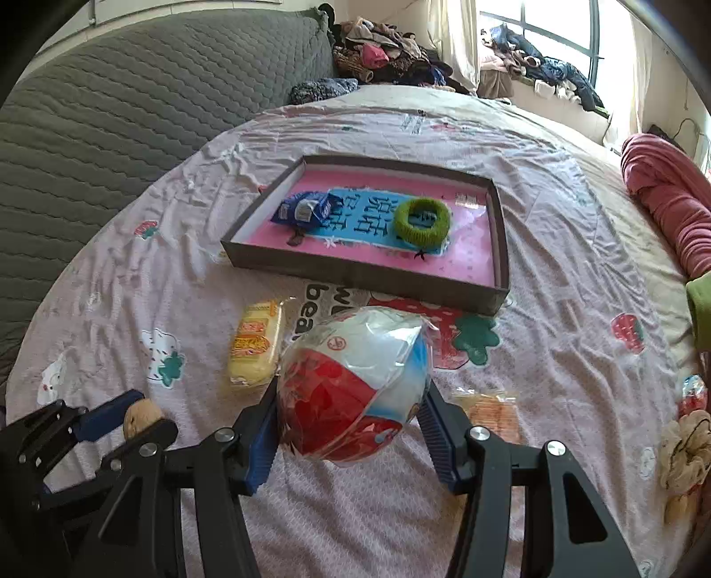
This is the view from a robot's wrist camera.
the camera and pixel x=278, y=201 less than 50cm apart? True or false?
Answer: true
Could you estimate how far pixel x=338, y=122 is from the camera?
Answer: 56.9cm
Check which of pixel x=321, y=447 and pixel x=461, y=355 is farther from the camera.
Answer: pixel x=461, y=355
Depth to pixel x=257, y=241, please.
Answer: 31.1cm
